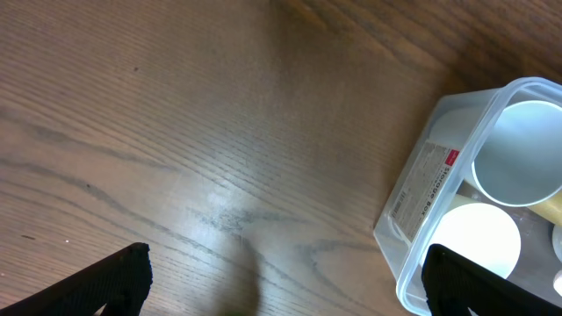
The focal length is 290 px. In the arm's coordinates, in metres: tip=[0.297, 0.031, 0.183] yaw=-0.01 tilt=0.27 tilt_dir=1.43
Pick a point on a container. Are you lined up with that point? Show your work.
Container: pixel (439, 167)
Spot straight below the gripper: (275, 155)
Gap right in the image ≈ 0.126 m
Gap up in the image ≈ 0.005 m, after correcting for the viewing angle (in raw pixels, the point is below the landing spot)
Image right, in the arm's axes = (cos(yaw), sin(yaw)) = (cos(-0.01), sin(-0.01)) = (1.000, -0.010)
Image up, in the arm's axes = (-sin(yaw), cos(yaw)) = (0.010, 1.000)
Move = gap right · image right + gap up · image up = 0.126 · (1.000, -0.010) + 0.005 · (0.010, 1.000) = (0.126, 0.004) m
Target = tip + move = (0.297, 0.031) + (0.126, 0.004) = (0.423, 0.035) m
Distance to move = √(0.126² + 0.004²) = 0.126 m
Lined up (within 0.02 m)? 0.126 ≥ 0.02, so no
